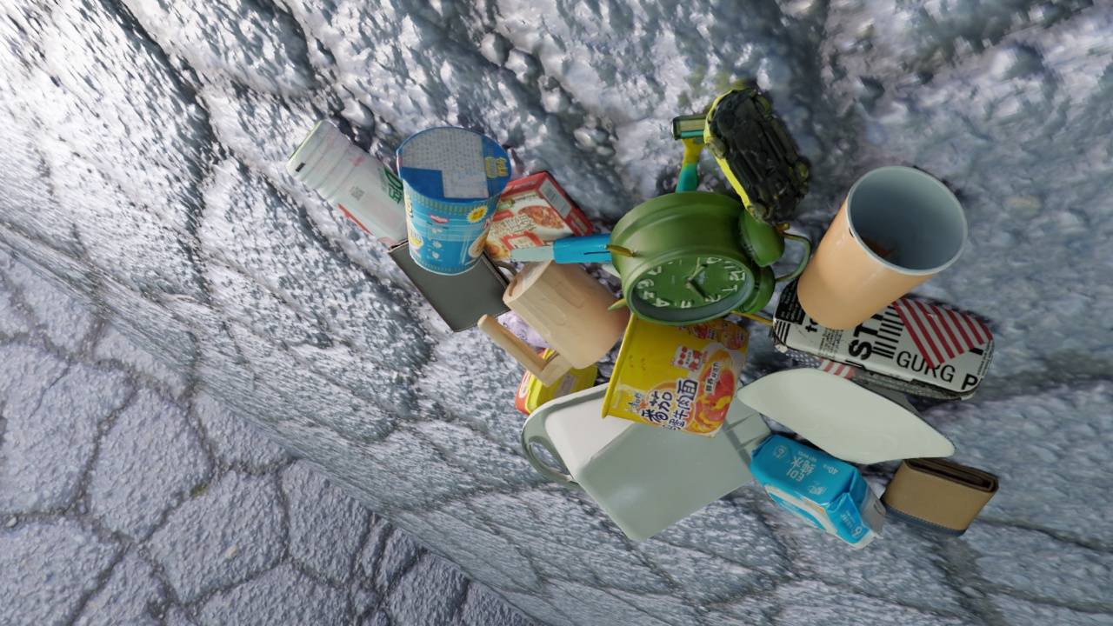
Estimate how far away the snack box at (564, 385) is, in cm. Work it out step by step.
Endpoints: (514, 404), (597, 367)
Physical span ≈ 11.1 cm
Span in pixels = √((597 - 514)² + (404 - 367)²) = 91 px
Focal length ≈ 800 px
Distance = focal length × physical span / span in pixels = 800 × 11.1 / 91 = 97.6 cm
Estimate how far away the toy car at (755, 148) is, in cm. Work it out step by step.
Endpoints: (719, 96), (793, 212)
Physical span ≈ 9.5 cm
Span in pixels = √((793 - 719)² + (212 - 96)²) = 138 px
Distance = focal length × physical span / span in pixels = 800 × 9.5 / 138 = 55.1 cm
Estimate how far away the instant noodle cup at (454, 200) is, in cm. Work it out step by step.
Endpoints: (454, 126), (454, 275)
Physical span ≈ 13.4 cm
Span in pixels = 275 - 126 = 149 px
Distance = focal length × physical span / span in pixels = 800 × 13.4 / 149 = 71.9 cm
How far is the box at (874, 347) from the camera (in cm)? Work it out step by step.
Endpoints: (773, 313), (989, 365)
Physical span ≈ 18.1 cm
Span in pixels = √((989 - 773)² + (365 - 313)²) = 222 px
Distance = focal length × physical span / span in pixels = 800 × 18.1 / 222 = 65.2 cm
